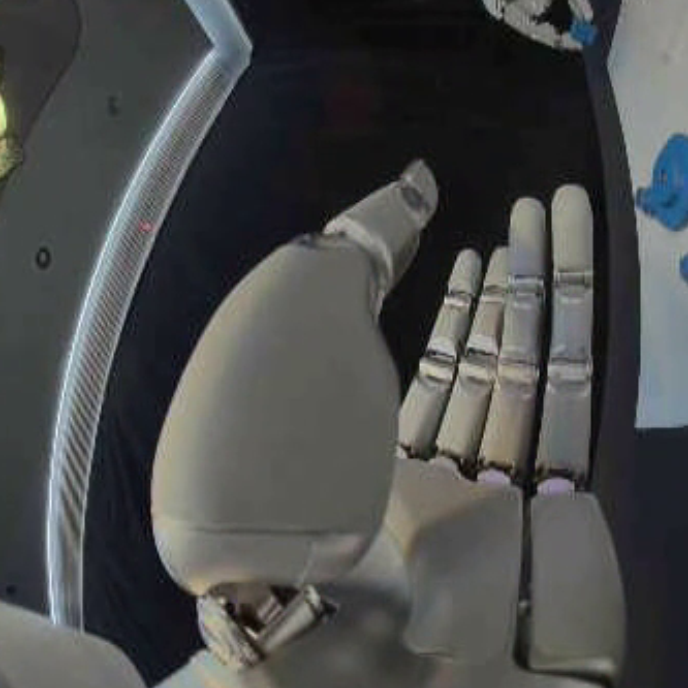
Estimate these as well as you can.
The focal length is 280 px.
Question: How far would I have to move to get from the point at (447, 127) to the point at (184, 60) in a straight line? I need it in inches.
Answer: around 56.8 inches

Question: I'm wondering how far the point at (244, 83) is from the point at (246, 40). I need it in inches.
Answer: around 14.0 inches

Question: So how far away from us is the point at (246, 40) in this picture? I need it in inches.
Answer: around 48.5 inches

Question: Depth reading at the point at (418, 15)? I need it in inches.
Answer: around 32.8 inches

